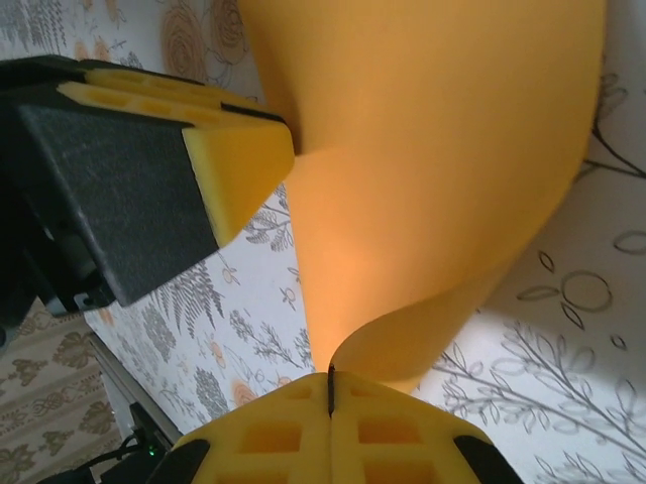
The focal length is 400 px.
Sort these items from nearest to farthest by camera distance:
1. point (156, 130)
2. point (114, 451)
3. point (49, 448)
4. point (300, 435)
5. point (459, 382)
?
point (300, 435)
point (156, 130)
point (459, 382)
point (114, 451)
point (49, 448)

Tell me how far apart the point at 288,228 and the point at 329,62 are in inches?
2.49

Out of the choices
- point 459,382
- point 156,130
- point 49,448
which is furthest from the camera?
point 49,448

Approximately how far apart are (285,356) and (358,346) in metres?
0.066

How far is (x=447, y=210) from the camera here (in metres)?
0.096

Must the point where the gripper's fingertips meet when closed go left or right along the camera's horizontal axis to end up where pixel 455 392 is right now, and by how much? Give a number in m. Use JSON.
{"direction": "right", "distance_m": 0.037}

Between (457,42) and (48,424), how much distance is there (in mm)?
814

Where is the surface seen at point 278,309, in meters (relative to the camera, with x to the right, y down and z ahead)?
(-0.021, 0.030, 0.175)

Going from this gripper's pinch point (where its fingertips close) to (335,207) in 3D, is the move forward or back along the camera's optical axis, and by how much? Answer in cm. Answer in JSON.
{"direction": "forward", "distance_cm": 3.0}

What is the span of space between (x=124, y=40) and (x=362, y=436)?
230 mm

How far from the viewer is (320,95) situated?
0.383 feet

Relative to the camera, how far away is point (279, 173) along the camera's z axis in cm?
12.1

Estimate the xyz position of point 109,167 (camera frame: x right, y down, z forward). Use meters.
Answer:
(-0.050, -0.017, 0.090)

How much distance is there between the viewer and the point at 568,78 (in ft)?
0.238

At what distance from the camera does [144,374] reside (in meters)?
0.424

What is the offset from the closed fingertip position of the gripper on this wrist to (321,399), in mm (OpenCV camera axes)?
(-2, -5, -17)

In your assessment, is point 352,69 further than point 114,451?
No

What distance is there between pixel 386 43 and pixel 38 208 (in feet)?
0.312

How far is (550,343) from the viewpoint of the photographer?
9.1cm

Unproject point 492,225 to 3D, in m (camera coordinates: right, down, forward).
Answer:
(0.038, -0.004, 0.090)

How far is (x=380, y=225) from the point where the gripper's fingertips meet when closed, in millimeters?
47

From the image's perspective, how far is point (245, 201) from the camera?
4.36 inches

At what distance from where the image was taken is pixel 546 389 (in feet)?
0.310

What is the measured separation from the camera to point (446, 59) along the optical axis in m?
0.087

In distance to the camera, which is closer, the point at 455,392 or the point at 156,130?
the point at 156,130

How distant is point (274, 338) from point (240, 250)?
0.044m
